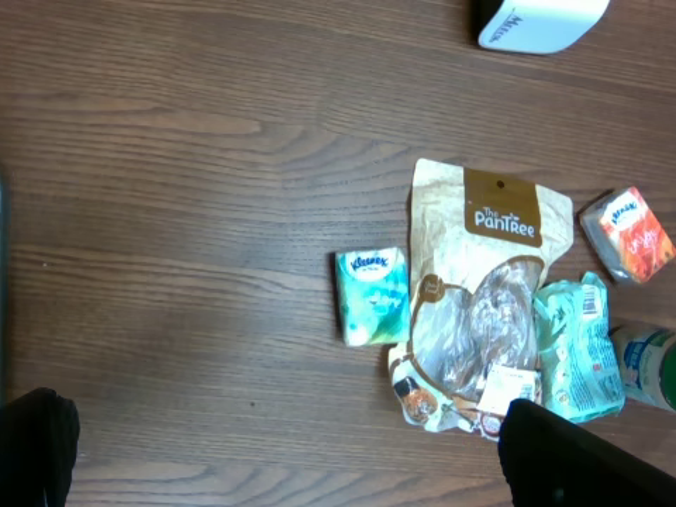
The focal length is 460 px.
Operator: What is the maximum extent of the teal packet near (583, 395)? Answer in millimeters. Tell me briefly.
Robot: 118 mm end to end.
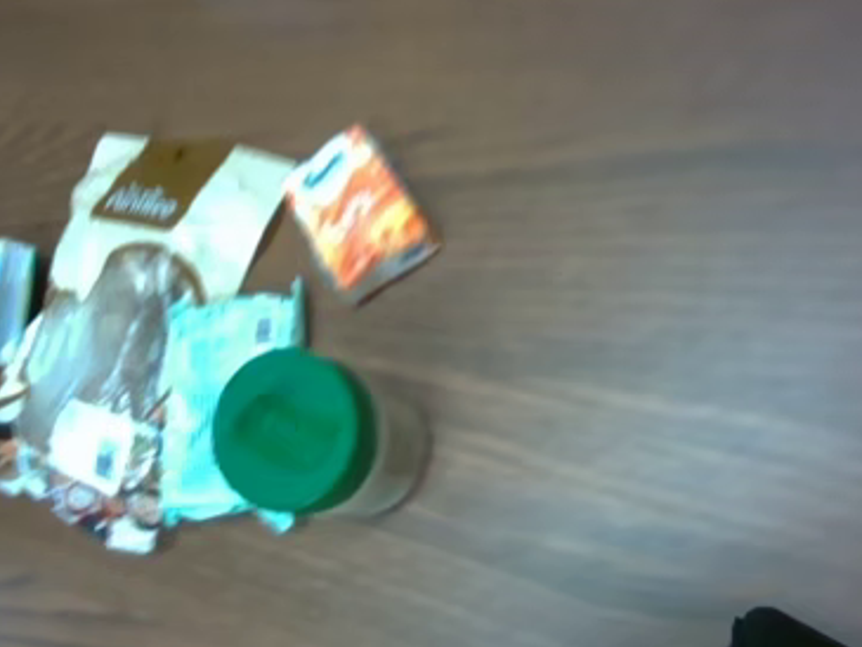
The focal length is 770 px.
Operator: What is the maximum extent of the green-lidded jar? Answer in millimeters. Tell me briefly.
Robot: 96 mm end to end.
